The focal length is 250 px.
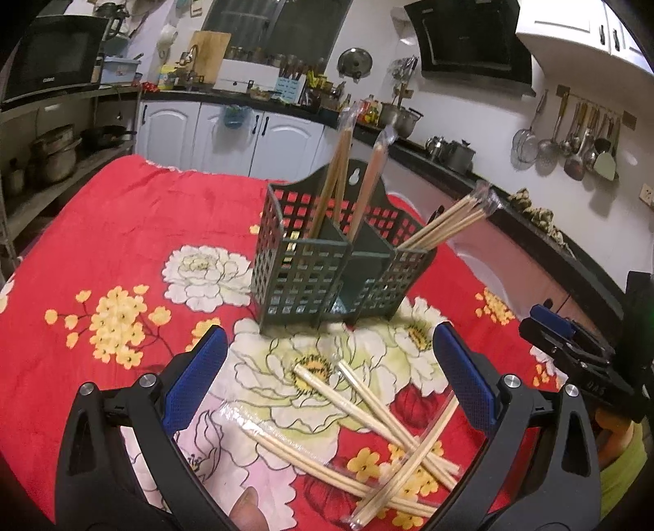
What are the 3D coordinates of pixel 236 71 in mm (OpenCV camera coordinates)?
(-721, -1511, 1501)

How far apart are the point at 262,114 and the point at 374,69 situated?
119.4cm

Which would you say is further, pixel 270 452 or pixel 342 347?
pixel 342 347

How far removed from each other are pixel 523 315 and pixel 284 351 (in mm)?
488

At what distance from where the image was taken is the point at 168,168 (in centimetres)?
46.0

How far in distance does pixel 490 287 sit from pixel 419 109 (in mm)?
1513

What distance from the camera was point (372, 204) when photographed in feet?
0.92

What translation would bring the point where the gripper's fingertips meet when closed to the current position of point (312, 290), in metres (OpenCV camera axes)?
(-0.013, -0.007, 0.100)

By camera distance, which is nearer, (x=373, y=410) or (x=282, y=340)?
(x=373, y=410)

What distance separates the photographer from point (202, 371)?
0.09m

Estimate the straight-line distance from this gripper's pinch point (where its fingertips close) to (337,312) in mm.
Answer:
141

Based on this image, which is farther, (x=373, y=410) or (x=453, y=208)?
(x=453, y=208)

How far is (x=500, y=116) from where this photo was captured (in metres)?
0.89

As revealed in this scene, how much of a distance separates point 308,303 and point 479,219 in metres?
0.19

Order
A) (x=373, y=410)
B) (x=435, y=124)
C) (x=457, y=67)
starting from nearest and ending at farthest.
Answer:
(x=373, y=410) < (x=457, y=67) < (x=435, y=124)

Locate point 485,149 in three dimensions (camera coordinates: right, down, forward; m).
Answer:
(0.811, -0.567, 1.010)

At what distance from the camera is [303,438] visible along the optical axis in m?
0.15

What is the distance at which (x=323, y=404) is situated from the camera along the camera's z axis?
0.19 meters

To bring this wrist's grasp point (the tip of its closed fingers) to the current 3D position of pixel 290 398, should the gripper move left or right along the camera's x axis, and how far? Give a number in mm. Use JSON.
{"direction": "left", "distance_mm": 29}

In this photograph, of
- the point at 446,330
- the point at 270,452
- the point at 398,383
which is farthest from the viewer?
the point at 398,383

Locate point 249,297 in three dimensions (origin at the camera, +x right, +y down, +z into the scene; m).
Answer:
(-0.083, 0.041, 0.260)

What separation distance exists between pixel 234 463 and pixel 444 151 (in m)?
1.35

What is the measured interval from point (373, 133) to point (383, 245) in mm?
1118

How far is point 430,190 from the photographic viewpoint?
69.1 cm

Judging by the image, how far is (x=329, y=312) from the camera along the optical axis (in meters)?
0.26

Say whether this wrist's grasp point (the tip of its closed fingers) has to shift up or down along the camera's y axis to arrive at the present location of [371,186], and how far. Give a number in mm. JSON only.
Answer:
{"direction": "up", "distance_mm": 88}

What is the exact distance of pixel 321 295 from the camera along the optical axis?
241mm
